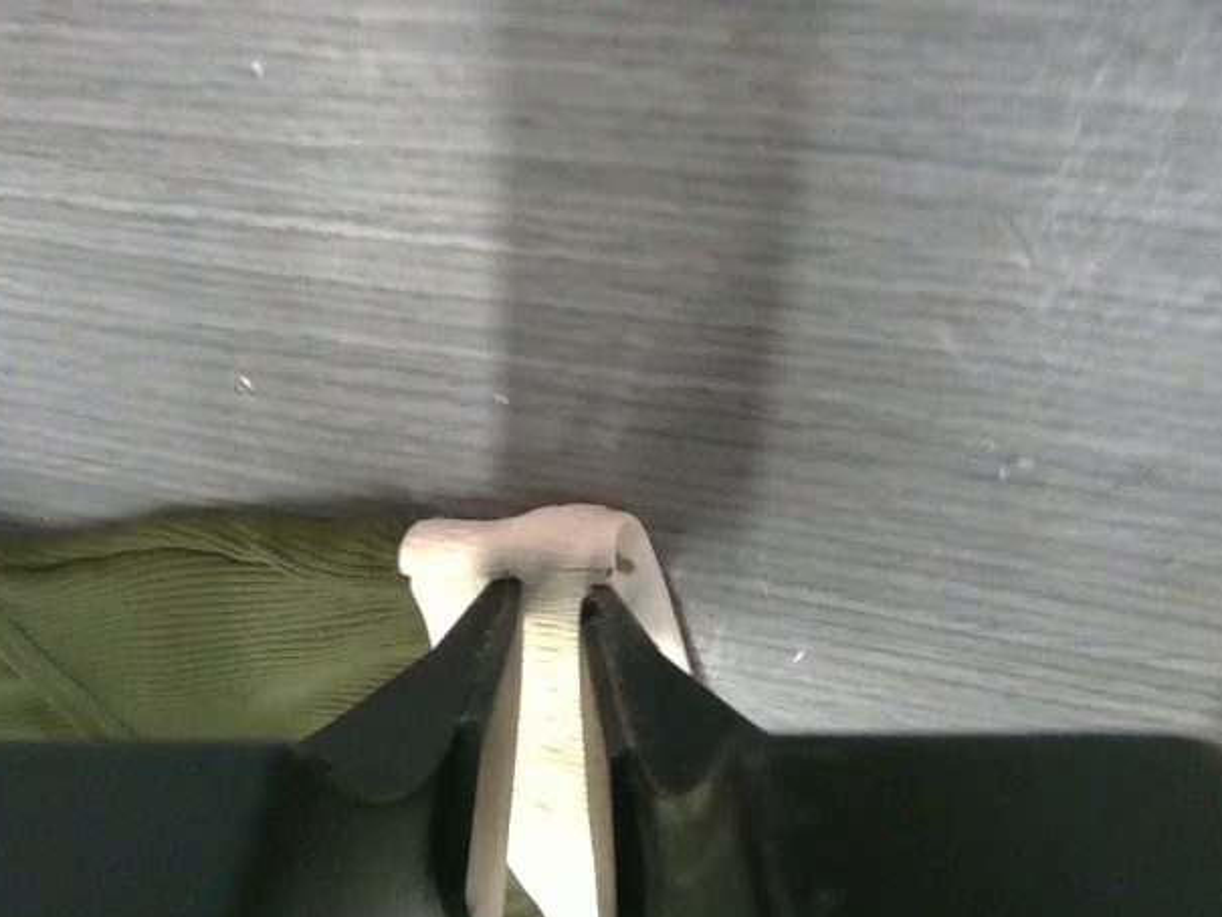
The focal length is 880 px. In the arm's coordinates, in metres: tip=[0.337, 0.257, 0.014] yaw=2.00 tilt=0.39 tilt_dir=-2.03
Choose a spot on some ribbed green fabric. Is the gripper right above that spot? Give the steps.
Ribbed green fabric: pixel (213, 625)
Going straight down, the gripper lands at: (547, 595)
Offset right in the image ≈ -0.070 m
Offset up in the image ≈ -0.022 m
Image right, in the arm's axes = (cos(yaw), sin(yaw)) = (cos(2.00), sin(2.00)) = (-0.416, 0.909)
Image up, in the arm's axes = (-sin(yaw), cos(yaw)) = (-0.909, -0.416)
Move = offset right × image right + offset up × image up = -0.070 × (-0.416, 0.909) + (-0.022) × (-0.909, -0.416) = (0.049, -0.054) m
Target = tip + move = (0.337, 0.257) + (0.049, -0.054) = (0.386, 0.203) m
Length of the move = √(0.049² + (-0.054)²) = 0.073 m
Lined up (within 0.02 m)? 0.073 ≥ 0.02, so no
